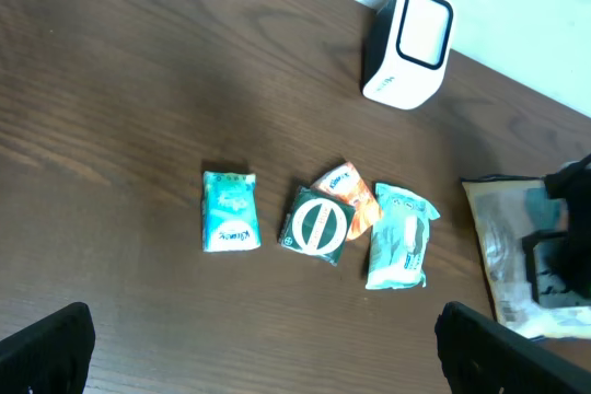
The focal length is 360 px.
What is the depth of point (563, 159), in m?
0.588
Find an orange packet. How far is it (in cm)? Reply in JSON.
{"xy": [340, 184], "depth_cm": 38.9}
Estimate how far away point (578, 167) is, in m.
0.315
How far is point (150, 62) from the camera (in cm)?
37.3
